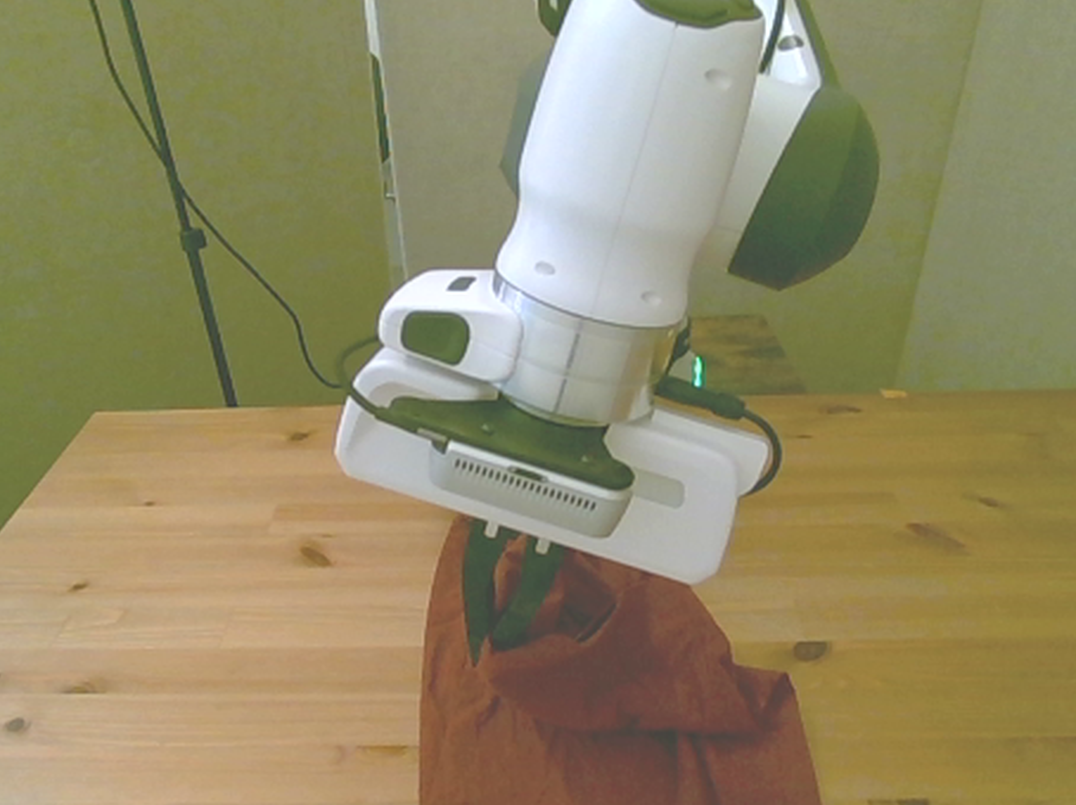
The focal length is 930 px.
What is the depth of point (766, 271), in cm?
46.4
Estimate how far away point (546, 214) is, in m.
0.383
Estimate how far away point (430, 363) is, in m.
0.428
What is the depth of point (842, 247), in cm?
45.8
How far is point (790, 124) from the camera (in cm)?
43.3
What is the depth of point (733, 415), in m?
0.432
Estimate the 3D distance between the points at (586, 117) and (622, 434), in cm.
14.4
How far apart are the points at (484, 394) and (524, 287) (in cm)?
6.2
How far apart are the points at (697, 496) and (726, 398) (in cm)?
4.8
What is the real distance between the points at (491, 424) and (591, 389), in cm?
6.5
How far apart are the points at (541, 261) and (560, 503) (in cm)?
12.5
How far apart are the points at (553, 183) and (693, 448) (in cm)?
13.8
